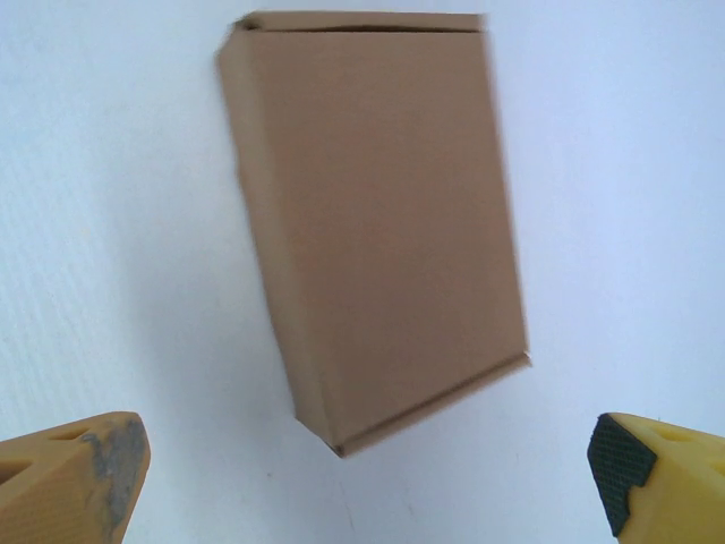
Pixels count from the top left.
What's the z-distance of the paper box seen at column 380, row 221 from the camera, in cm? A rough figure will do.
Around 16 cm
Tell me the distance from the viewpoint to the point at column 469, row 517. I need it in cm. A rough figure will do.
Around 25 cm
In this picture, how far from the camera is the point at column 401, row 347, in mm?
Around 166 mm
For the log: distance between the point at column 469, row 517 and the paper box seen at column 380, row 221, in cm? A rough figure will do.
Around 19 cm
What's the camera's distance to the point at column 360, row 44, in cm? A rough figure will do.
Around 15 cm
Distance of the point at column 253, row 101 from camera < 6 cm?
No
